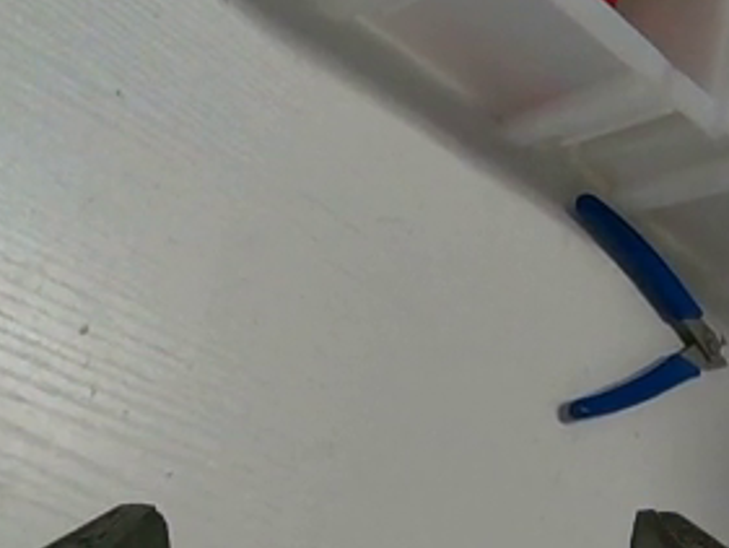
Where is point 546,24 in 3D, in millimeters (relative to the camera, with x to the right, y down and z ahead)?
(57, -77, 329)

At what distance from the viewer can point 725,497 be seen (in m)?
0.462

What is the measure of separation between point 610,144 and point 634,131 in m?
0.016

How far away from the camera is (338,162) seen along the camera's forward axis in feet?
1.151

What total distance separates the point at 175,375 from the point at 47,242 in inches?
1.99

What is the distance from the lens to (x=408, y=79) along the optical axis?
1.238 ft

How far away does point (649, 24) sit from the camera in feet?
1.317

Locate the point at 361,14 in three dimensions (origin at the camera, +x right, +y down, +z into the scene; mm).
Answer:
(0, -86, 357)

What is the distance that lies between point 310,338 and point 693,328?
0.209m

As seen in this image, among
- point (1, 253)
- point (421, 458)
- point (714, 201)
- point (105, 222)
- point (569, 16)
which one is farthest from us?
point (714, 201)

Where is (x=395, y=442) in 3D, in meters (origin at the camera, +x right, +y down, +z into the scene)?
(0.011, 0.058, 0.345)

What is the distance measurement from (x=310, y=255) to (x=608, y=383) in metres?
0.155

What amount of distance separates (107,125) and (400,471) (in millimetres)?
144

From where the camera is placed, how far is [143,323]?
0.971 feet

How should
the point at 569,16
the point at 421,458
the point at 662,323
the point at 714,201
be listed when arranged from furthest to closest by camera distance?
the point at 662,323
the point at 714,201
the point at 421,458
the point at 569,16

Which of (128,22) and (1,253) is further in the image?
(128,22)

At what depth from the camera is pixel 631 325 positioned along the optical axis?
0.438 meters

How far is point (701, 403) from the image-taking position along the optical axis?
461 mm

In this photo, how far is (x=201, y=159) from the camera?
0.318 meters

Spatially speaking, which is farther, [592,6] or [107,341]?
[592,6]

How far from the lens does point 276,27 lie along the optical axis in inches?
13.57

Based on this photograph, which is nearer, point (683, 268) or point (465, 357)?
point (465, 357)

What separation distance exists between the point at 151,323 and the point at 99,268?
0.021 metres
